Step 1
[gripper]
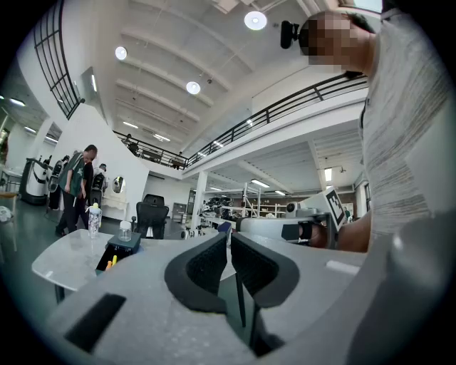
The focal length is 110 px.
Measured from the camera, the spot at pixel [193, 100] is 13.9 ft away.
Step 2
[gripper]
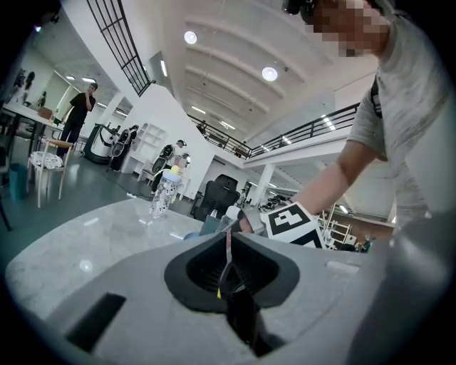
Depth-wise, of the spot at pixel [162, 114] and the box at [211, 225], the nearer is the box at [211, 225].
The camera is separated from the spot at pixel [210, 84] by 14.7 ft.
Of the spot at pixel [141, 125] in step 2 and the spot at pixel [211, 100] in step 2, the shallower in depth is the spot at pixel [141, 125] in step 2.
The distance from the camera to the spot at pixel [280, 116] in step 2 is 12.3 ft.
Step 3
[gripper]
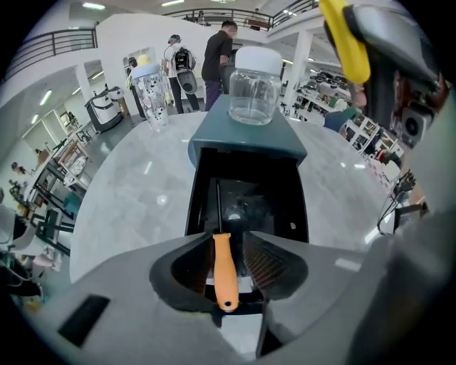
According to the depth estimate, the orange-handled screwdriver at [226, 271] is 0.3 ft from the camera.
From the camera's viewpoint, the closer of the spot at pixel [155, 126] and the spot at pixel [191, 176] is the spot at pixel [191, 176].
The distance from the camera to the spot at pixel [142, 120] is 6.9 ft.
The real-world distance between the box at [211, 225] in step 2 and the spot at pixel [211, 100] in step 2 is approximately 22.6 ft.
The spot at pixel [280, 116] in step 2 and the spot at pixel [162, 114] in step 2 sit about 14.8 ft from each other.
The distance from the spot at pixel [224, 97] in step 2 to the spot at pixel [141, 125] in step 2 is 14.5 ft.
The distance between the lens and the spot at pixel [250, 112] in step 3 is 0.5 ft.
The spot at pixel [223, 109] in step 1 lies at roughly 12.4 ft from the camera.
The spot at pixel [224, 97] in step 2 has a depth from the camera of 16.6 ft.
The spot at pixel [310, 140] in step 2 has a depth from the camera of 6.8 ft.
